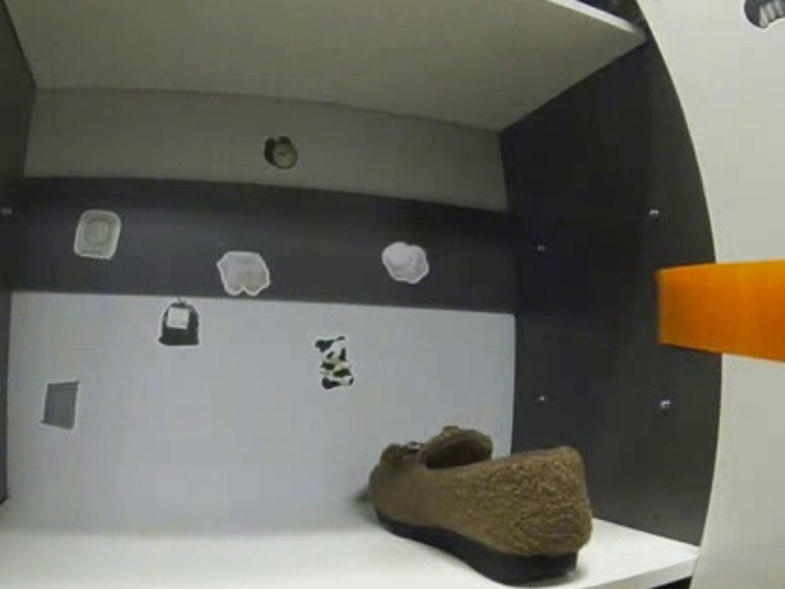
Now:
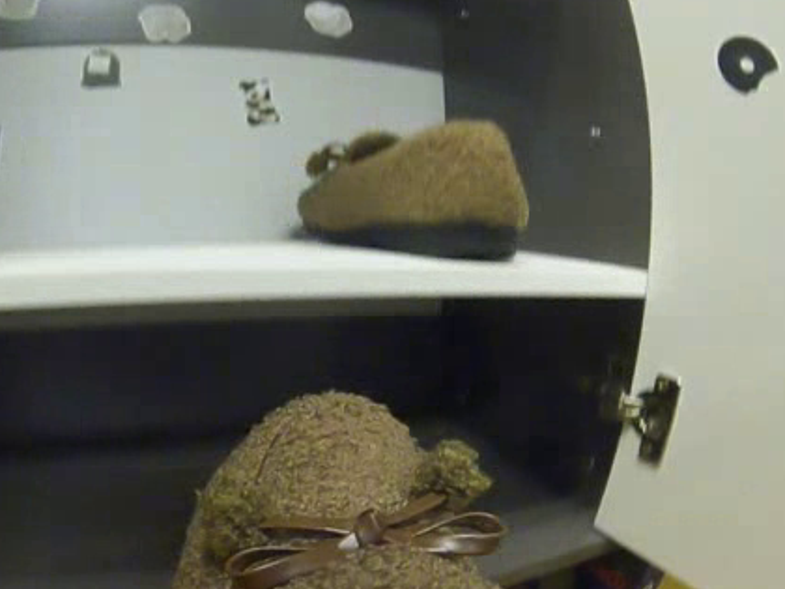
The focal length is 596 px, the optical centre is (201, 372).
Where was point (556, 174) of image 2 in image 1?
[620, 434]
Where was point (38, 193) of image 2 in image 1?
[116, 459]
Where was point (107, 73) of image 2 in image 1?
[186, 329]
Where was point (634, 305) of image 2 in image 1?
[681, 584]
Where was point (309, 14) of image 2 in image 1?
[386, 258]
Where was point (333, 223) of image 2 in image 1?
[404, 517]
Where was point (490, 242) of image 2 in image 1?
[556, 566]
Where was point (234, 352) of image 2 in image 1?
out of view
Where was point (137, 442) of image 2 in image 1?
out of view
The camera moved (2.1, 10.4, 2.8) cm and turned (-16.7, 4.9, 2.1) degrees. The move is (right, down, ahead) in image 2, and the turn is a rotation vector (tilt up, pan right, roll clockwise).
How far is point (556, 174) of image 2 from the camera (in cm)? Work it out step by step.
Same point in image 1: (620, 434)
Lens distortion: too large to triangulate
Estimated depth ≈ 37.7 cm
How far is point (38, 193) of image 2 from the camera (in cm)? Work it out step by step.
Same point in image 1: (116, 459)
Lens distortion: too large to triangulate
Estimated depth ≈ 49.1 cm
